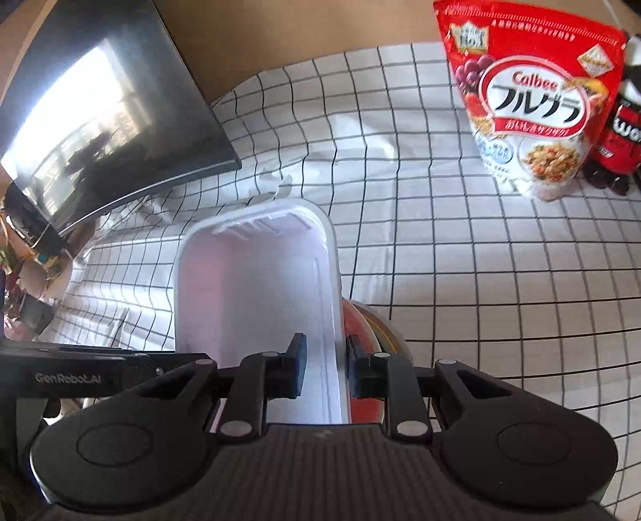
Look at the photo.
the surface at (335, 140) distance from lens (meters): 0.418
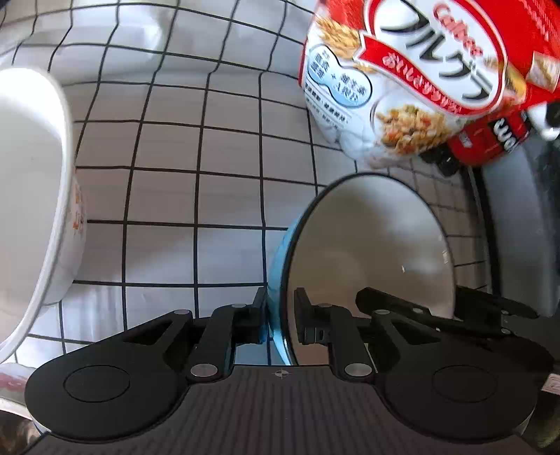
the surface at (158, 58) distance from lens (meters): 0.153
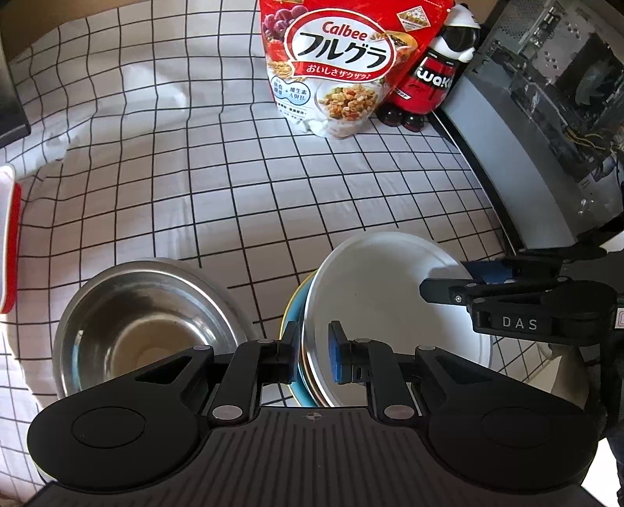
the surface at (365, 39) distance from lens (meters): 0.283
